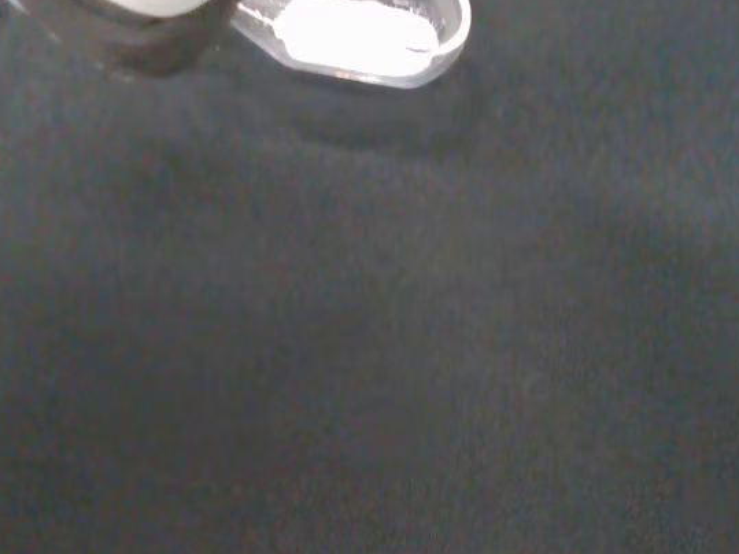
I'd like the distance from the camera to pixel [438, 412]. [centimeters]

I'd estimate 19.3 centimeters.

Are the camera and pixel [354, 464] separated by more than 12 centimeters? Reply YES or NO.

YES

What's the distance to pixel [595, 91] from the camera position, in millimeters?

Around 233 millimeters.

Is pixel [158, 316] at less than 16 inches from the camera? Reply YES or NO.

YES

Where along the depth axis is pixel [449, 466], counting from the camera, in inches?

It's 7.4 inches away.

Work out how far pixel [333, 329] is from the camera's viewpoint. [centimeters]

Pixel [333, 329] sits about 20.1 centimeters away.

